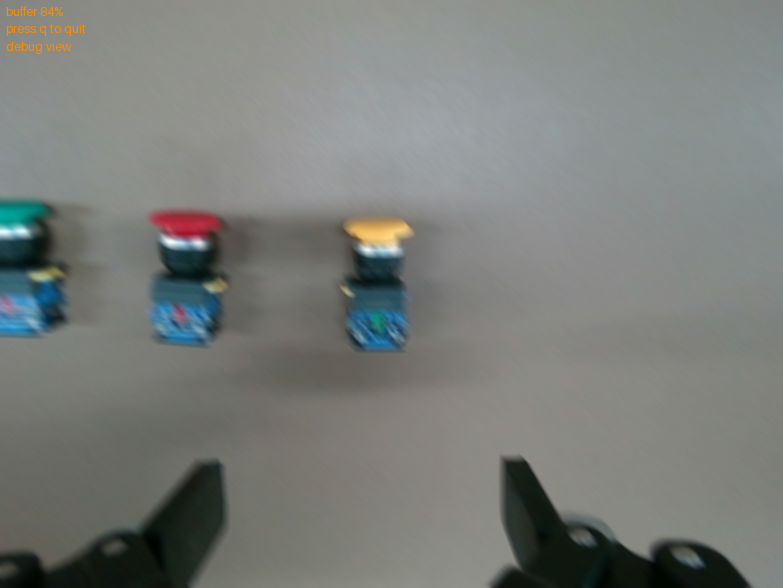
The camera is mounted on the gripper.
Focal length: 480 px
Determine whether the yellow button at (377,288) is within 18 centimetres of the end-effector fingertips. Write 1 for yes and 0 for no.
1
